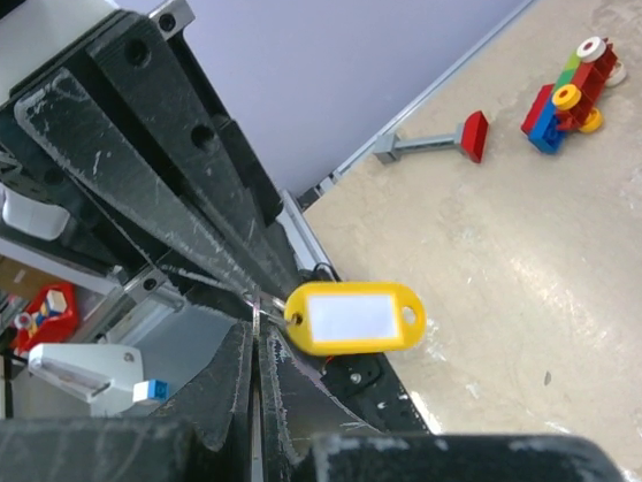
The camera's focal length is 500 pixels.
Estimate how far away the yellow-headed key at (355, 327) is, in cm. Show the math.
Real span ≈ 2.2 cm
Edge pixels: (355, 282), (355, 353)
Apparent span = 353 - 282 = 71 px
Distance from the camera = focal length * real span / apparent span = 500 * 2.2 / 71 = 15.5 cm
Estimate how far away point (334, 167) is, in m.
0.89
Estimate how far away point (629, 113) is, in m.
0.57
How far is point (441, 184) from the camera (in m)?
0.70
